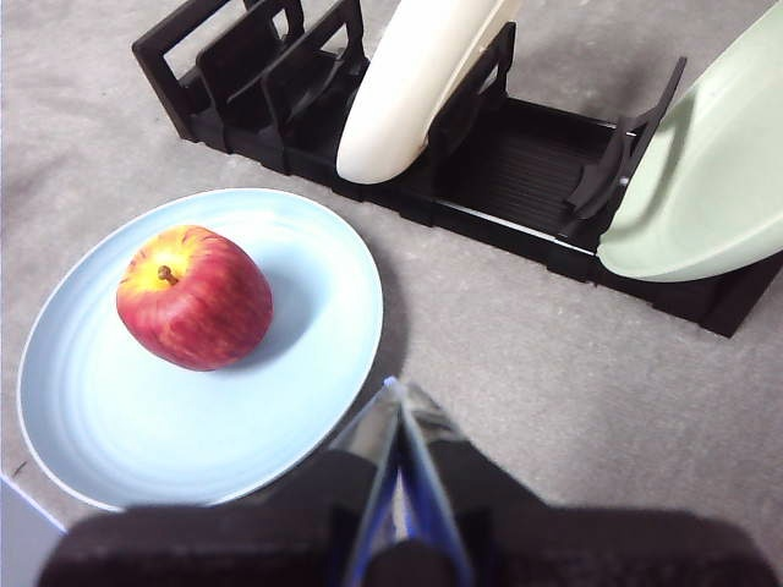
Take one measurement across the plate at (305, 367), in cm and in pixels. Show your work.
Physical size ≈ 19.9 cm
Edge pixels: (22, 360), (379, 335)
Apparent size = √((379 − 22)² + (360 − 335)²) = 358 px
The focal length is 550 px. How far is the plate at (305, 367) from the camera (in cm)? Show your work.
Distance from the camera = focal length × physical size / apparent size = 550 × 19.9 / 358 = 30.6 cm
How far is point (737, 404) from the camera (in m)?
0.27
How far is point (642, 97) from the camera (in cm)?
39.3
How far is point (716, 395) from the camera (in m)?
0.27
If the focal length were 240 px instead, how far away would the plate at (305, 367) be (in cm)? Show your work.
Distance from the camera = focal length × physical size / apparent size = 240 × 19.9 / 358 = 13.3 cm
